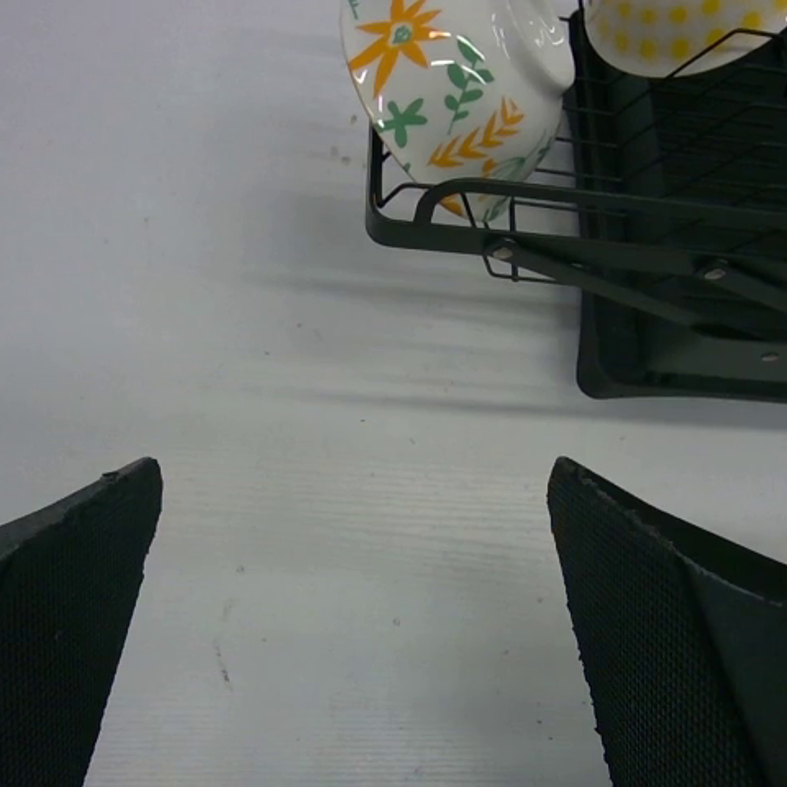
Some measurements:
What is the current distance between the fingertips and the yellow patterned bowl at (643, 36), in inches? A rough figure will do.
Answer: About 12 inches.
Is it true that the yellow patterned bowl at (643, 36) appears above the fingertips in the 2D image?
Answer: Yes.
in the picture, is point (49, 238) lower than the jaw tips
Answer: No.
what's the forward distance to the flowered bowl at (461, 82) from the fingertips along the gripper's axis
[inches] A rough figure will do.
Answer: The flowered bowl at (461, 82): 7 inches.
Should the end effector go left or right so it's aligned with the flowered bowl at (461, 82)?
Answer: That's right.
